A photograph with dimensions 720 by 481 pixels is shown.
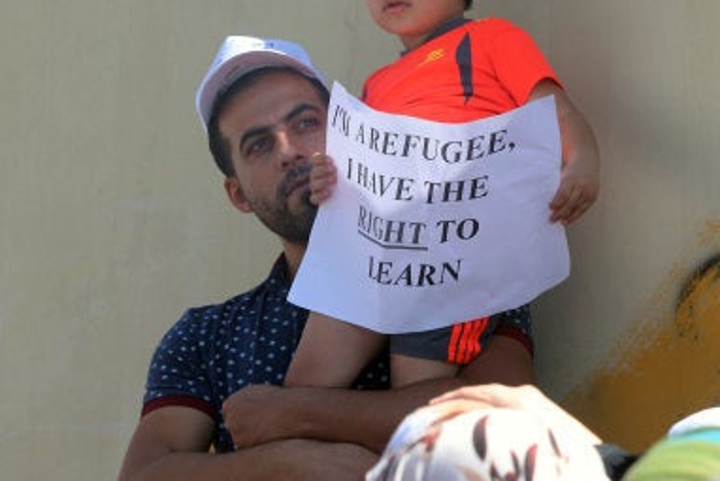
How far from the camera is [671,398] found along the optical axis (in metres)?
6.90

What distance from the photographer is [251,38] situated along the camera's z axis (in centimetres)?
772

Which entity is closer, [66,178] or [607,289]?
[607,289]

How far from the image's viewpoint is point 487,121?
6.54m

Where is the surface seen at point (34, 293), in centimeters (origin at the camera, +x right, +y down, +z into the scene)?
(-77, 13, 907)

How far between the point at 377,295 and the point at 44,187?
8.65ft

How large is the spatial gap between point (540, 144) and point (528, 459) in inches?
109

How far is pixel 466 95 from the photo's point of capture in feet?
22.1

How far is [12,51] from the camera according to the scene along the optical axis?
30.4 ft

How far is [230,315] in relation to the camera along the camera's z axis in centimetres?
731

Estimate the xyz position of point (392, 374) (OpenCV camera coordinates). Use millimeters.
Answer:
(58, 233, 6641)

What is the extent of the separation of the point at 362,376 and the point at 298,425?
355 millimetres

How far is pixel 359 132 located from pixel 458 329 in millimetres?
395

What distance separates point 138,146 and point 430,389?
8.42 feet

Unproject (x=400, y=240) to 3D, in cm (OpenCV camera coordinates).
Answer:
(7, 0, 664)

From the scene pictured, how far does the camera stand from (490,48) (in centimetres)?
684

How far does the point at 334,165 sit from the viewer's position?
22.4 feet

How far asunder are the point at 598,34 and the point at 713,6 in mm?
466

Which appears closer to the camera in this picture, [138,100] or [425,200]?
[425,200]

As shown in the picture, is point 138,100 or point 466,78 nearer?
point 466,78

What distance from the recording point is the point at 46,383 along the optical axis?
901 cm
